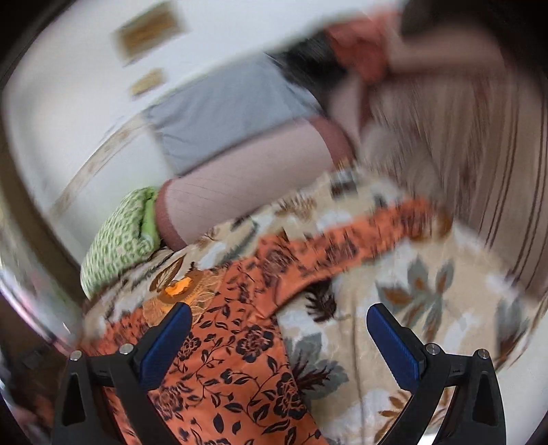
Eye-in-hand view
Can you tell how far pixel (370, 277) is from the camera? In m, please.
Estimated at 0.300m.

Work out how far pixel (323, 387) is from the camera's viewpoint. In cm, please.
Looks like 21.2cm.

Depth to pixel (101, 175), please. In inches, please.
32.6in or so.

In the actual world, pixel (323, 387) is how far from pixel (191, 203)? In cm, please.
My estimate is 69.8cm.

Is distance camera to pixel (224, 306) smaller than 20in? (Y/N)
Y

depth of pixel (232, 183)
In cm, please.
Depth: 69.9cm.

